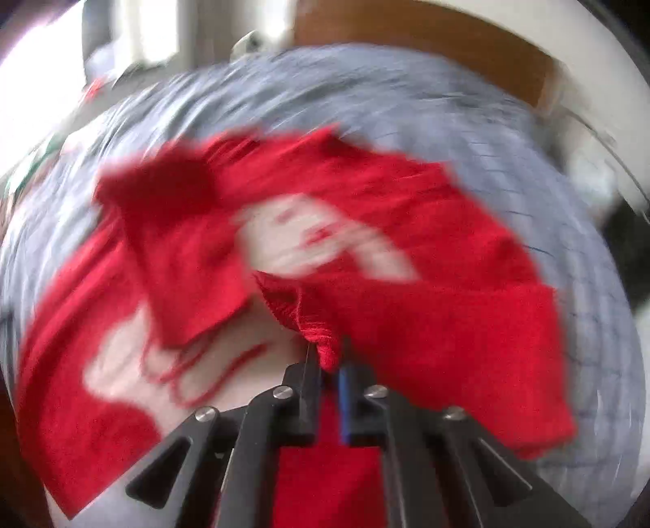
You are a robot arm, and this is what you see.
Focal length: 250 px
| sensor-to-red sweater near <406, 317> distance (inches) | 5.1 |
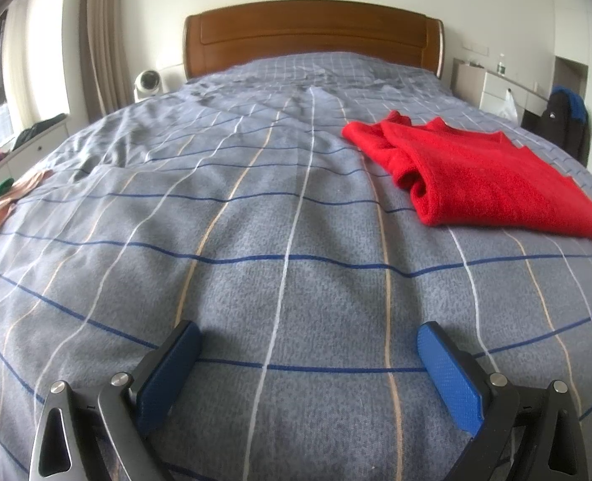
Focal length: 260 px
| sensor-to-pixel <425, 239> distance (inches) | 4.8 |
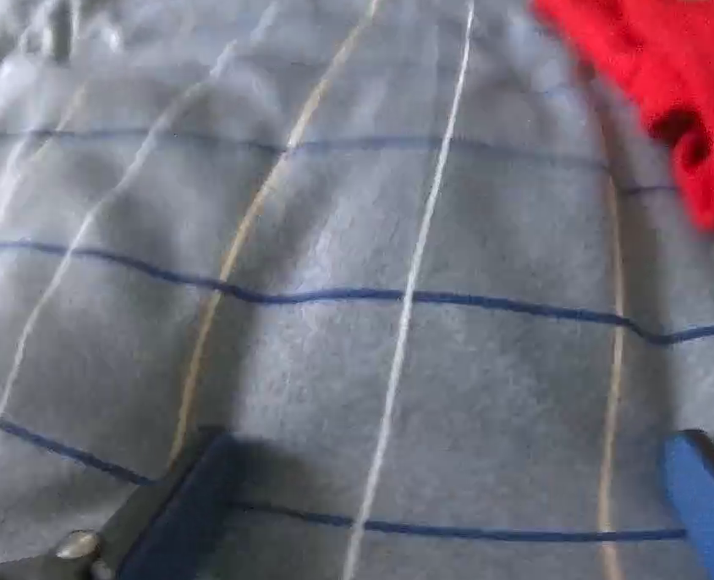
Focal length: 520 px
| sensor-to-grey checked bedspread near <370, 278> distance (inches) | 4.4 |
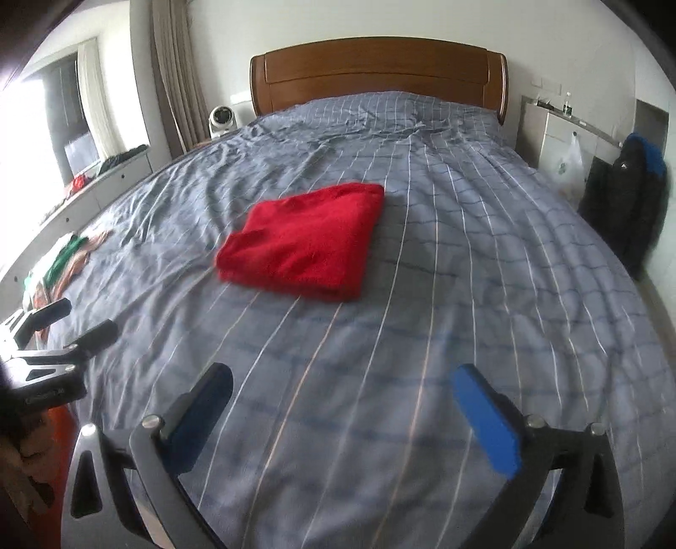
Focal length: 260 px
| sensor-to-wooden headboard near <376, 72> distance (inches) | 45.8 |
